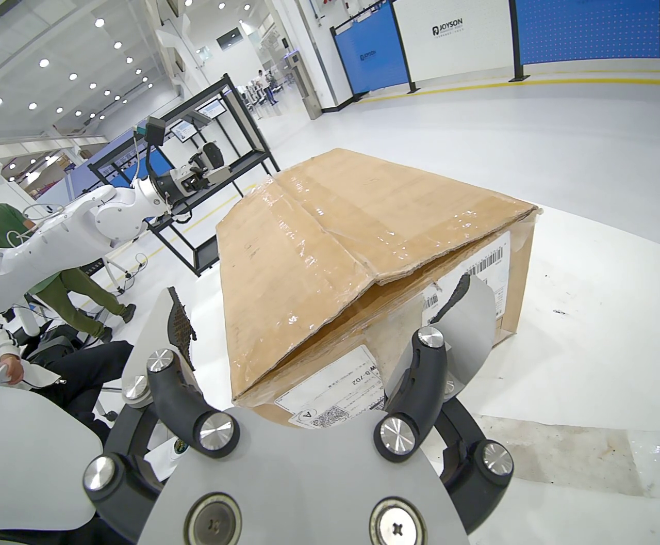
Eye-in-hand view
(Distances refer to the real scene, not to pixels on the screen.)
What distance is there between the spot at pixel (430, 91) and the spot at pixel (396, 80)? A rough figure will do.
Approximately 0.8 meters.
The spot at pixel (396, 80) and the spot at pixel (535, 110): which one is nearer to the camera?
The spot at pixel (535, 110) sits closer.
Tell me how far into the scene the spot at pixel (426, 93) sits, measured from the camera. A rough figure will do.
Around 2.9 meters.
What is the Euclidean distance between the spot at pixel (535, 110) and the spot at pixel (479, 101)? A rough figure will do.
It comes to 0.6 meters.
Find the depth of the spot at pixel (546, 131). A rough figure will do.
1.4 meters or so.
